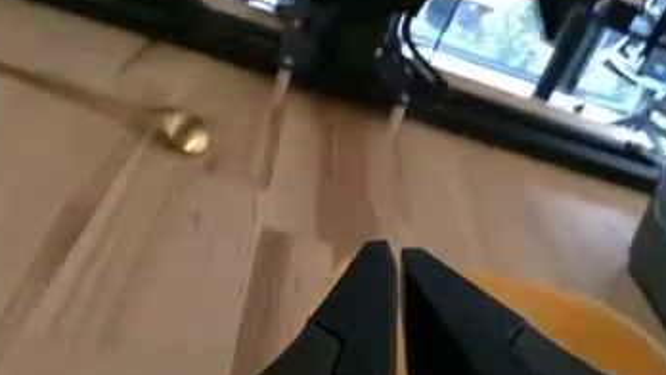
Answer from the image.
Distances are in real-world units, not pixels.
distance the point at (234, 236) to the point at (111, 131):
0.117 m
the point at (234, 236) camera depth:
0.353 m
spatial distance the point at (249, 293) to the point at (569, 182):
0.373 m
